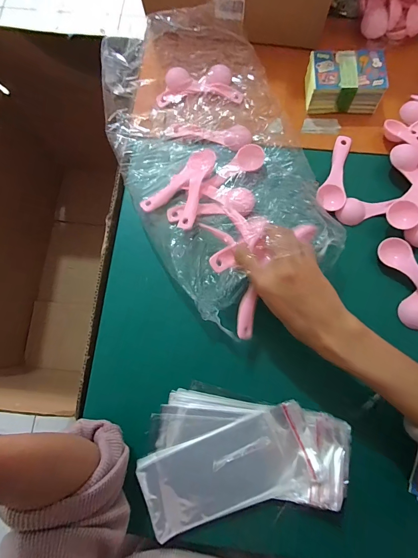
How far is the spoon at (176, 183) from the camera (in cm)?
39.7
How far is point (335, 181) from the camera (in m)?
0.394
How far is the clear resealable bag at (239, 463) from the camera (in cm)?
31.8
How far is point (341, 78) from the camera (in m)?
0.393
